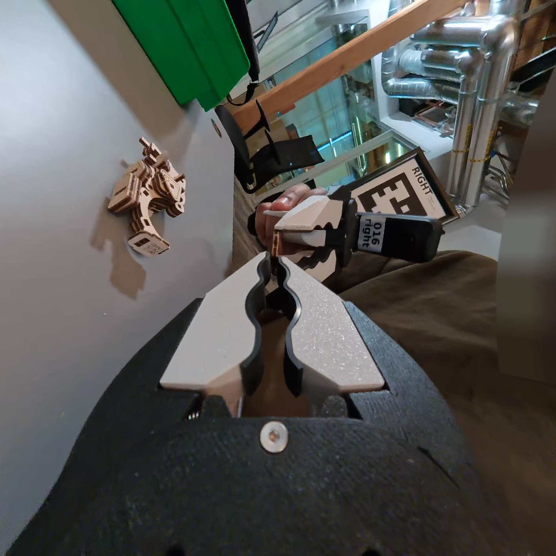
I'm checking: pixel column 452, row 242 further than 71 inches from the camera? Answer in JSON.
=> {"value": true}
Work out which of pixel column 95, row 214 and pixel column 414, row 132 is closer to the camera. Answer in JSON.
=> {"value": "pixel column 95, row 214"}
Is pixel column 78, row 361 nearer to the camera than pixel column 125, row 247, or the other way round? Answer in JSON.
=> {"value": "pixel column 78, row 361"}
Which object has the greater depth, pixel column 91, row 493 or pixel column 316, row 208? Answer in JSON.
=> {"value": "pixel column 316, row 208"}
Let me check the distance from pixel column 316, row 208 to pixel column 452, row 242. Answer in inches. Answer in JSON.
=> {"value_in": 127.1}
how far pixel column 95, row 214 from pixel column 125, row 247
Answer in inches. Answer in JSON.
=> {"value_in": 0.8}
